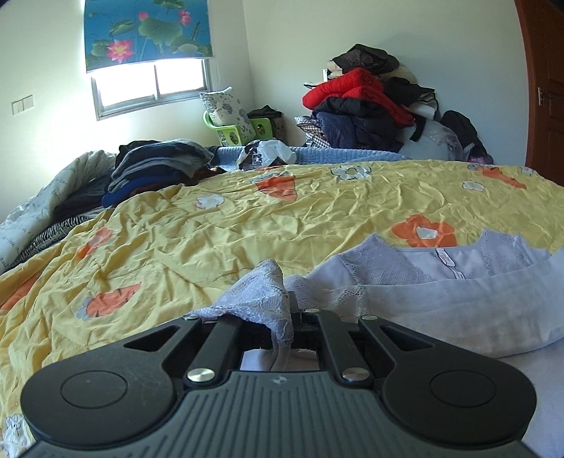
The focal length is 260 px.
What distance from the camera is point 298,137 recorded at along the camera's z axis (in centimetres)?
235.7

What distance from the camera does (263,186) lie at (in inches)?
21.69

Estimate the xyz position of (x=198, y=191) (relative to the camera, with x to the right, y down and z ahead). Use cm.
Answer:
(-18.2, -9.8, 57.6)

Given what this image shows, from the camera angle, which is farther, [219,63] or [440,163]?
[219,63]

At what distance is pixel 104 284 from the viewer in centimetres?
29.8

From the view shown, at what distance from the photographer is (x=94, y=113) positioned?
4.655ft

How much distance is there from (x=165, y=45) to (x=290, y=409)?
8.087 feet

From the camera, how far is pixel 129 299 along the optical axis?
0.884 feet

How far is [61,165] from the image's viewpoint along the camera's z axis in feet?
4.321

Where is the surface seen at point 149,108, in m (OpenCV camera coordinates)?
(-1.039, -1.007, 1.763)

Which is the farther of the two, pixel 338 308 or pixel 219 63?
pixel 219 63

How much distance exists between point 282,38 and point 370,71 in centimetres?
127.5

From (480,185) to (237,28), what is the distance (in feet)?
9.211

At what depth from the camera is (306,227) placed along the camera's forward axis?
1.235 ft

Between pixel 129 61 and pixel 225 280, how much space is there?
211.8 cm

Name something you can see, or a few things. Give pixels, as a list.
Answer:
- lace cuff (259, 299)

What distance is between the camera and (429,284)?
0.750 feet

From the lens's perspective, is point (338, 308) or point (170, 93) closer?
point (338, 308)
